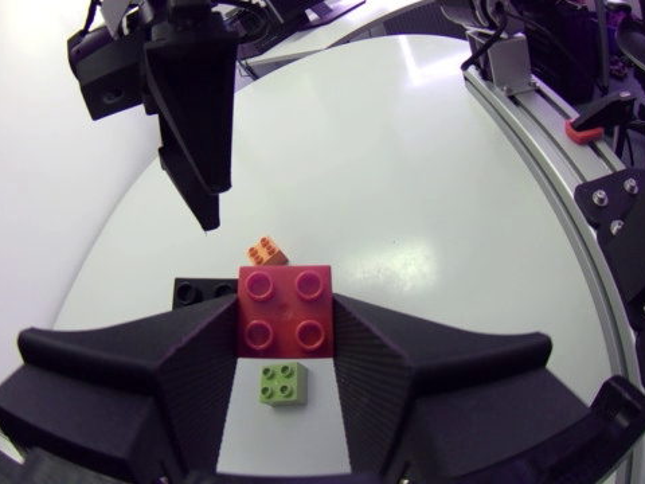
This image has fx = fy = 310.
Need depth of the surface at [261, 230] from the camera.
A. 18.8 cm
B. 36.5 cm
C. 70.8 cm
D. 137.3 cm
B
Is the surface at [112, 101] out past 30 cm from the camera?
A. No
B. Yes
A
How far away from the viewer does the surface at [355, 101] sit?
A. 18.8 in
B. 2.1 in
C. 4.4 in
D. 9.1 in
A
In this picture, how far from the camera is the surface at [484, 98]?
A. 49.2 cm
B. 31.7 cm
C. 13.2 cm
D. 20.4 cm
B
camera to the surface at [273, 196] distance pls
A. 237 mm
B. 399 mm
B
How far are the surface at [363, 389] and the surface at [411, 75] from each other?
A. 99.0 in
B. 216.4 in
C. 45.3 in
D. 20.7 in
D
